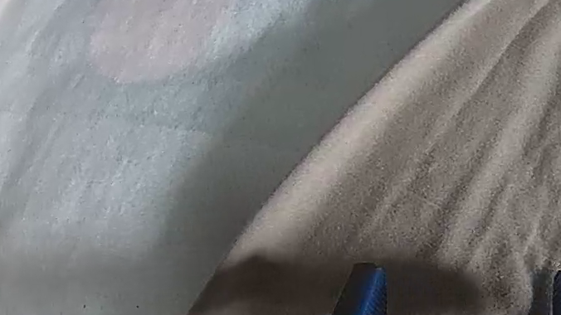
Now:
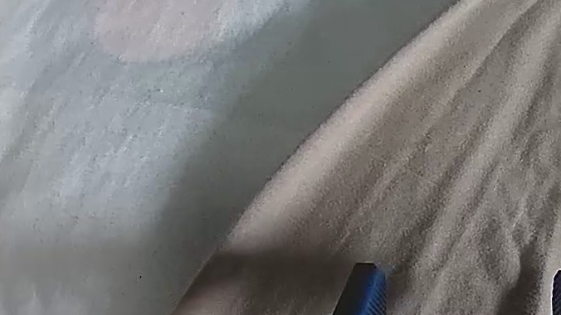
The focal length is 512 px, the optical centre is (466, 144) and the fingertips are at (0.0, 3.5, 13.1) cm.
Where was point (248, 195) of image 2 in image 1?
[245, 218]
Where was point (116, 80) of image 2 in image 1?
[111, 102]
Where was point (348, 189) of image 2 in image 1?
[347, 214]
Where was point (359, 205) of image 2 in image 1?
[359, 231]
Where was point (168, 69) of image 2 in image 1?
[162, 89]
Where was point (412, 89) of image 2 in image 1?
[413, 104]
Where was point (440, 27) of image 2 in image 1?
[442, 35]
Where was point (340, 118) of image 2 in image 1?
[338, 136]
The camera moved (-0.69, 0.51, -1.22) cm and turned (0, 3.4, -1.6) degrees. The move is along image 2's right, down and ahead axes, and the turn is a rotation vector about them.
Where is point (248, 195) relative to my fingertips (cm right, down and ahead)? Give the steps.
Same point in image 1: (245, 218)
Lens distortion: significant, but it mostly cancels in the depth
Corrected for the turn = (245, 218) rotated by (0, -3.4, 1.6) degrees = (206, 213)
Parallax in x = 206 - 248 = -42 px
Pixels from centre = 206 - 466 = -260 px
Depth = (focal length × move right - pixels from centre × move ahead) / parallax = (512 × (-0.69) - (-260) × (-1.22)) / (-42) = (-353.28 - 317.2) / (-42) = -670.48 / (-42) = 16.0 cm
Right of the camera ≈ -7.3 cm
Down from the camera ≈ 1.7 cm
From the fingertips = (right, down, depth) - fingertips = (-7.3, 1.7, 16.0) - (0.0, 3.5, 13.1) = (-7.3, -1.8, 2.9) cm
Would closing now pinch that exact spot? no
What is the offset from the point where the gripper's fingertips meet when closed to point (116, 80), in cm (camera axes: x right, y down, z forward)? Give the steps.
Same point in image 1: (111, 102)
Lens distortion: significant, but it mostly cancels in the depth
Corrected for the turn = (111, 102) rotated by (0, -3.4, 1.6) degrees = (65, 89)
Parallax in x = 65 - 116 = -51 px
Pixels from centre = 65 - 466 = -401 px
Depth = (focal length × move right - pixels from centre × move ahead) / parallax = (512 × (-0.69) - (-401) × (-1.22)) / (-51) = (-353.28 - 489.22) / (-51) = -842.5 / (-51) = 16.5 cm
Right of the camera ≈ -13.7 cm
Down from the camera ≈ -2.5 cm
From the fingertips = (right, down, depth) - fingertips = (-13.7, -2.5, 16.5) - (0.0, 3.5, 13.1) = (-13.7, -6.0, 3.4) cm
Would closing now pinch that exact spot? no
